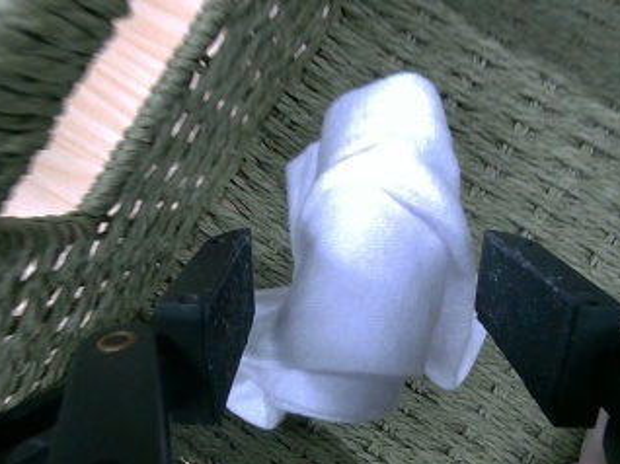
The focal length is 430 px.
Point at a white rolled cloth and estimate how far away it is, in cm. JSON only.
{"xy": [385, 213], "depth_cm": 10.2}
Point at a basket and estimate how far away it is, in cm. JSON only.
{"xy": [597, 125], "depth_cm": 15.6}
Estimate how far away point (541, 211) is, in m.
0.160
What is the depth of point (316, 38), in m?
0.160
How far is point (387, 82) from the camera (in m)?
0.104
